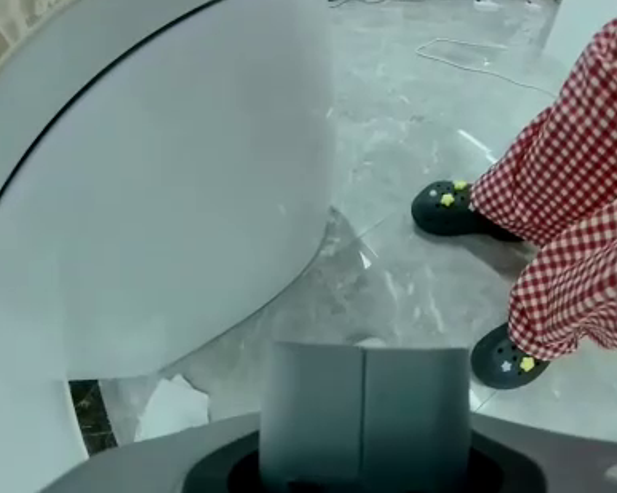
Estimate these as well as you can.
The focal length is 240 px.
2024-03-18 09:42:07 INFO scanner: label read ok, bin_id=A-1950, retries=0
Q1. Tell which is farther away: the surface at x=278, y=118 or the spot at x=365, y=388.
A1. The surface at x=278, y=118 is farther.

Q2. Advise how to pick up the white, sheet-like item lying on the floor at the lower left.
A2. Pinch it lightly by a raised edge and lift it slowly so it doesn't tear.

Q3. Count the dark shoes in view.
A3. Two

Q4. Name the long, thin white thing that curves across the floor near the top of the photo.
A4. A cable or cord

Q5. Distance from the surface at x=247, y=303 to the spot at x=365, y=388? Round it.
A5. Around 39 centimetres, point to point.

Q6. Depth-wise, which is further back, the surface at x=247, y=303 or the surface at x=305, y=452?
A6. The surface at x=247, y=303 is deeper.

Q7. I'd like the distance from the camera to the surface at x=453, y=190. Round it.
A7. 40 centimetres, roughly.

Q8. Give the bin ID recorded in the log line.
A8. A-1950

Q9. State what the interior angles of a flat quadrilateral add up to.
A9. The interior angles of a flat quadrilateral add up to 360 degrees.

